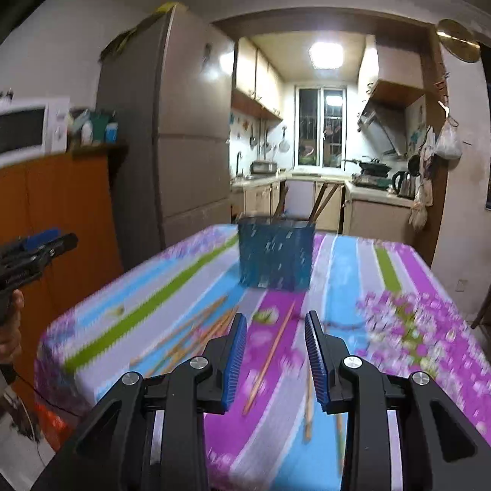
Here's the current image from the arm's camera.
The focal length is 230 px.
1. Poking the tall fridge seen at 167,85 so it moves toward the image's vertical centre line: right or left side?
left
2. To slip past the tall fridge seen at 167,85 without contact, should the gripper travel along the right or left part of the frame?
right
